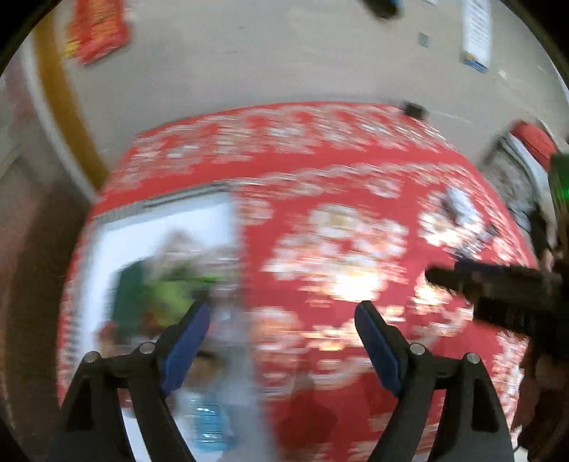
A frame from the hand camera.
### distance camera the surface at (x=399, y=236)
248mm

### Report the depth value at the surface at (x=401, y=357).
66mm

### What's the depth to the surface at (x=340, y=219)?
262mm

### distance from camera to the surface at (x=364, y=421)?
138mm

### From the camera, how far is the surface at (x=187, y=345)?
84mm

